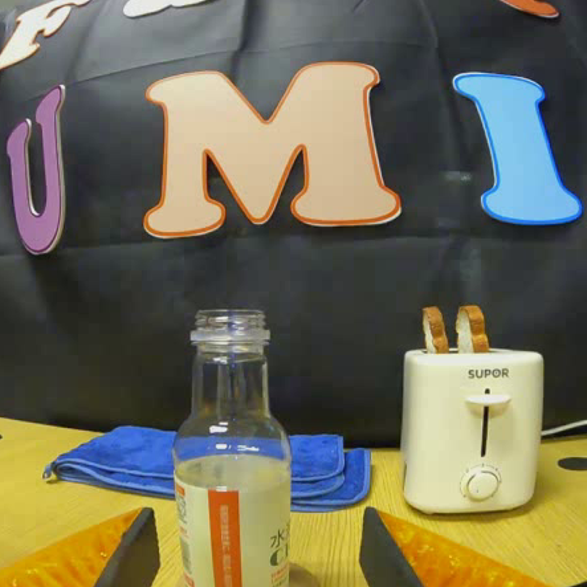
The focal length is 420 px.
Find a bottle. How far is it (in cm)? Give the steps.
Pixel: (231, 437)
Endpoints: (175, 469), (289, 467)
Size in pixels = √((289 − 175)² + (469 − 467)²) = 114 px
True size ≈ 5.6 cm
Depth = focal length × true size ÷ size in pixels = 420 × 5.6 ÷ 114 = 20.6 cm
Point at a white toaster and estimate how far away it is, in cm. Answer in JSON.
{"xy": [472, 391], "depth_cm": 32.0}
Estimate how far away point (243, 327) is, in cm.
20.5
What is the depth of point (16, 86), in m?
0.68
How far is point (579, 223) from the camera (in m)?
0.48
